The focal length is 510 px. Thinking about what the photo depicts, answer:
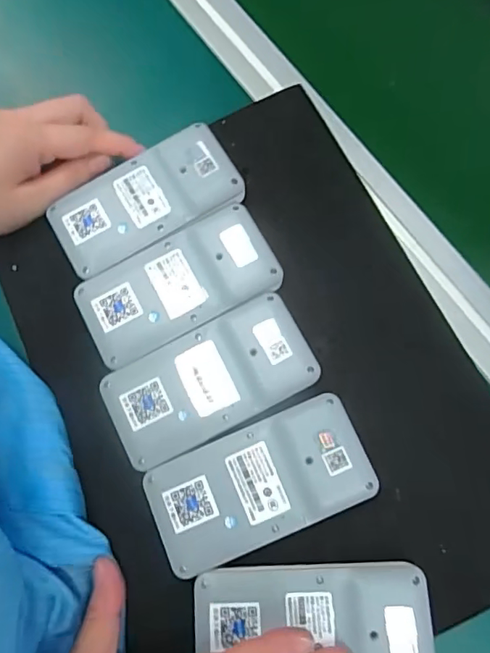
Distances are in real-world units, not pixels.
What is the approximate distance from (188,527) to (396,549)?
119 millimetres

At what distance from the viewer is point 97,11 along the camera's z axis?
0.553m

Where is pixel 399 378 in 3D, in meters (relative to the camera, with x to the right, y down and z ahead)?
(0.096, 0.033, 0.321)

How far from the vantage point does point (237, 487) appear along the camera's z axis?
0.290 m

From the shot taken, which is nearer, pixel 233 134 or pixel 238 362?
pixel 238 362

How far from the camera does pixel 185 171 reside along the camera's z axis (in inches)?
13.26

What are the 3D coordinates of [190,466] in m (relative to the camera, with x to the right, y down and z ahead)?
(-0.031, 0.081, 0.296)

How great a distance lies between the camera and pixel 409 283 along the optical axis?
1.081ft

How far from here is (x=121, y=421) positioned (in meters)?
0.305

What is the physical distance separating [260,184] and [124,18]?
0.293m

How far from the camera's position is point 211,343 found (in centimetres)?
31.1

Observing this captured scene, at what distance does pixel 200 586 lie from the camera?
10.98 inches

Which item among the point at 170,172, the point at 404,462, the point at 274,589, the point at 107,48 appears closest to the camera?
the point at 274,589

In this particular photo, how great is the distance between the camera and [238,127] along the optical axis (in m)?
0.365

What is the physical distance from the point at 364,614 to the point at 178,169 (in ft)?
0.927

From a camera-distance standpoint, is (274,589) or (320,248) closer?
(274,589)

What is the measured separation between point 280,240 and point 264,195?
3.6cm

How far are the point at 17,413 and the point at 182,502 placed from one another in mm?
109

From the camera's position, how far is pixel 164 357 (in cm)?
31.0

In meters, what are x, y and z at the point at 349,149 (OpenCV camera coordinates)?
(0.072, -0.123, 0.358)

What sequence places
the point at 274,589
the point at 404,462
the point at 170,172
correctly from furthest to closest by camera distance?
the point at 170,172, the point at 404,462, the point at 274,589

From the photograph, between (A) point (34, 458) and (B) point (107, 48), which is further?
(B) point (107, 48)

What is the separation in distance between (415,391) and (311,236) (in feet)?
0.396
